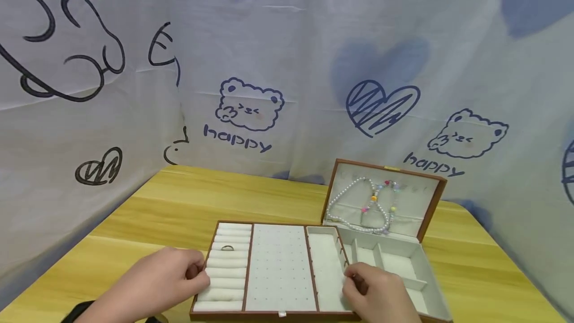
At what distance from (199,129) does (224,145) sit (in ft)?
0.285

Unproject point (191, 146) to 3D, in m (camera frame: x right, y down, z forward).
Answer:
(-0.311, -0.052, 0.717)

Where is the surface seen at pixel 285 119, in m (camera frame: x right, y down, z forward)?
(-0.009, -0.132, 0.633)

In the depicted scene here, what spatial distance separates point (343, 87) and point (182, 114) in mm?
450

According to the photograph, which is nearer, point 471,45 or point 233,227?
point 233,227

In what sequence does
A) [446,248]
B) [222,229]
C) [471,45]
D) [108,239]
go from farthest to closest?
[446,248] > [471,45] > [108,239] > [222,229]

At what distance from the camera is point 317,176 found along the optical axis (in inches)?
29.20

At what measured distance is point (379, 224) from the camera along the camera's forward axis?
0.530 metres

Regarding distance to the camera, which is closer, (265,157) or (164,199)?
(164,199)

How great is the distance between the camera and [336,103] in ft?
1.910

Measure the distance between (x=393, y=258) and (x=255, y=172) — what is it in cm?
47.3

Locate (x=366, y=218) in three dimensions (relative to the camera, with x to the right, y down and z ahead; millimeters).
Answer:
(184, 148, 536)

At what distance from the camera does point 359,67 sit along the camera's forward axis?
0.527 meters

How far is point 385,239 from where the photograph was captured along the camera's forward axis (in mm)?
526

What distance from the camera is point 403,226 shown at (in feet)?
1.718

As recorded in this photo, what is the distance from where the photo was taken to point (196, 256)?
0.951 ft

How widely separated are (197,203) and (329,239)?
375mm

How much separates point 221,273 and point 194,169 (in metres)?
0.502

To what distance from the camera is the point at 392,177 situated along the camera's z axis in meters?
0.496

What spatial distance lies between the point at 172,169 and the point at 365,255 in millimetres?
629

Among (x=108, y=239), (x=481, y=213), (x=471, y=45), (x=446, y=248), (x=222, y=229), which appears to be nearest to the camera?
(x=222, y=229)

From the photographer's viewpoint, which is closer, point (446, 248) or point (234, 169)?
point (446, 248)

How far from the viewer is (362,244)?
0.552 metres
